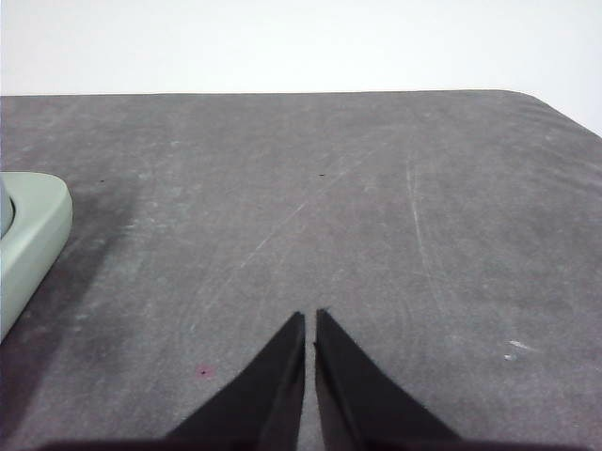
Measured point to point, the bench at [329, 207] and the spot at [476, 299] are 15.6 centimeters apart.
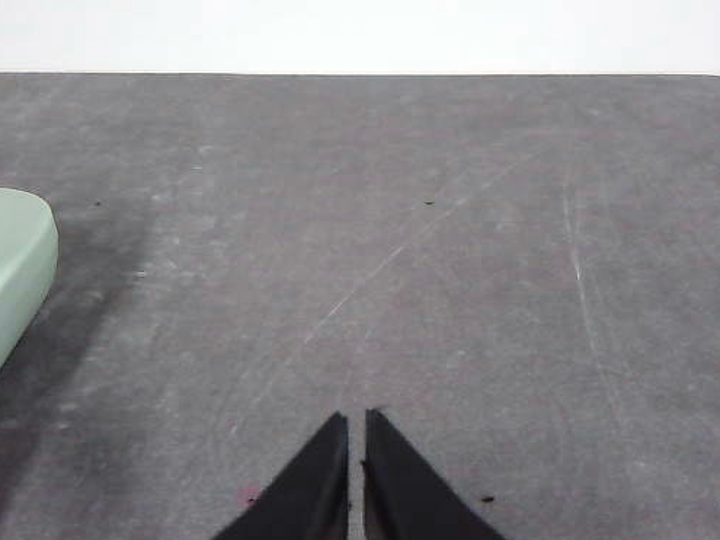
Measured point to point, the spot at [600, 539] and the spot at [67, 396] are 22.7 centimeters apart.
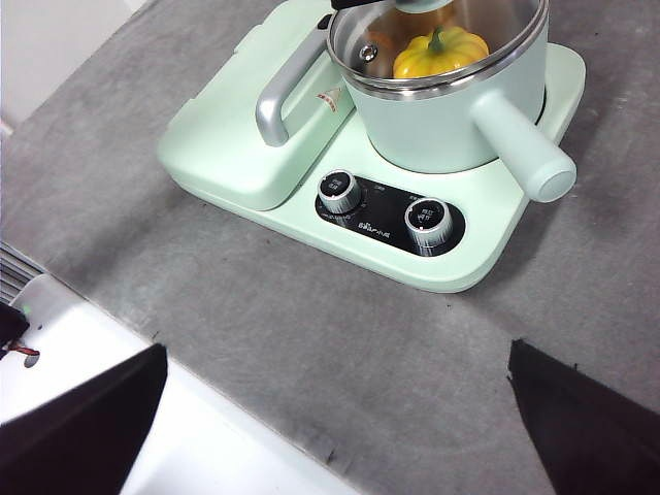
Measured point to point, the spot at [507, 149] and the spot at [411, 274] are 10.9 centimeters apart.
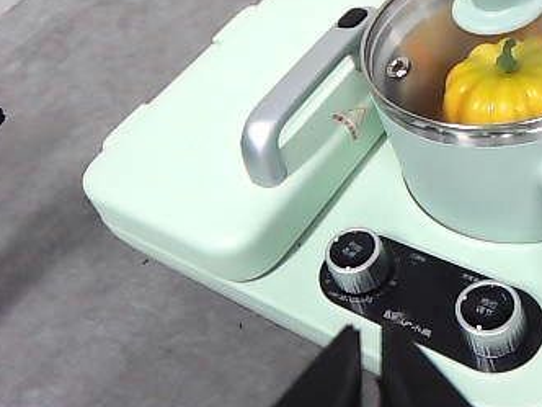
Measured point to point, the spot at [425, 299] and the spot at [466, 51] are 15.8 centimeters apart.
